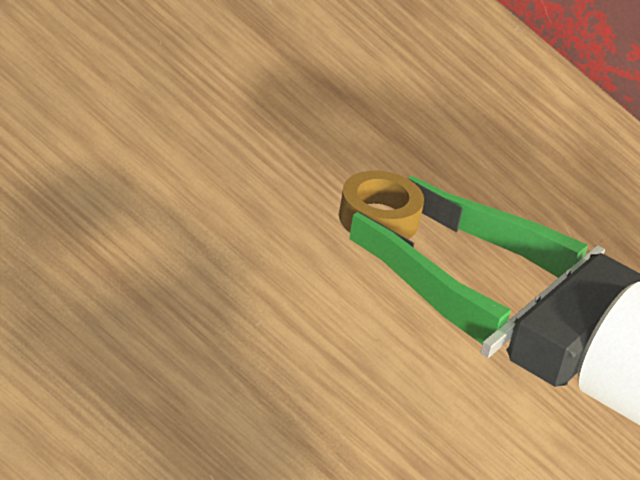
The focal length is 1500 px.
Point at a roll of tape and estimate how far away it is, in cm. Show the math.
Position in the image: (382, 193)
Edges: (341, 199), (422, 207)
Apparent size = √((422 − 341)² + (207 − 199)²) = 81 px
Physical size ≈ 4.9 cm
Distance = focal length × physical size ÷ apparent size = 1500 × 4.9 ÷ 81 = 90.7 cm
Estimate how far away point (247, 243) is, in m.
1.088
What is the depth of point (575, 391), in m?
1.103
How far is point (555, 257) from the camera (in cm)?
89.8
